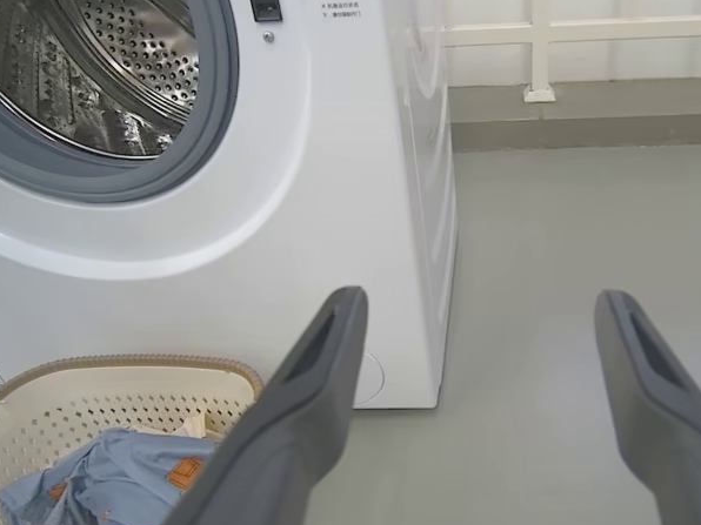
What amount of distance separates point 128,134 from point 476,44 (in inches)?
32.40

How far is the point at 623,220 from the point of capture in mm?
918

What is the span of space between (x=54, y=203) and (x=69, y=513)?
28.5 cm

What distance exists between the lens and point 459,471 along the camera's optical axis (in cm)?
59.9

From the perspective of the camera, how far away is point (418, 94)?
1.752 feet

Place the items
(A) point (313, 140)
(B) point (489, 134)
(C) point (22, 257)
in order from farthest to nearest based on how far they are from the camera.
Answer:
(B) point (489, 134)
(C) point (22, 257)
(A) point (313, 140)

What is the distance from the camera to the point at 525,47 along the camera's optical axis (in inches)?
48.59

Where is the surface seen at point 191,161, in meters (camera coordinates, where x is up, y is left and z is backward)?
(0.088, 0.135, -0.532)

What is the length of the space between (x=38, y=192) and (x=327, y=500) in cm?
40.1

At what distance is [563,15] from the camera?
1.17 metres

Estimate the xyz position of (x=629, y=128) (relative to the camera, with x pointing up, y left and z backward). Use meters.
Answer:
(0.282, -0.590, -1.143)

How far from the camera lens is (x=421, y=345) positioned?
587mm

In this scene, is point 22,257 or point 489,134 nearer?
point 22,257

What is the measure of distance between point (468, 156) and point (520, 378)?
2.156 feet

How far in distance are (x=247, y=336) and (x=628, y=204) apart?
2.272 feet

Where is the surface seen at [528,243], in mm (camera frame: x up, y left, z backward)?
(27, -286, -912)

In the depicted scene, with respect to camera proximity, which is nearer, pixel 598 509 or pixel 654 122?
pixel 598 509

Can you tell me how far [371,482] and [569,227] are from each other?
0.54 m

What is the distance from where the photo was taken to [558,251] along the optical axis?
0.88 meters

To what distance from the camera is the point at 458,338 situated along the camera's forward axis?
755 mm

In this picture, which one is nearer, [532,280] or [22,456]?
[22,456]

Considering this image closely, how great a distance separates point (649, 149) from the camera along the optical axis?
3.684 feet

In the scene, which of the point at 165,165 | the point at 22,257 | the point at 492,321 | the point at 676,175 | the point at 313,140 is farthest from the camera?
the point at 676,175
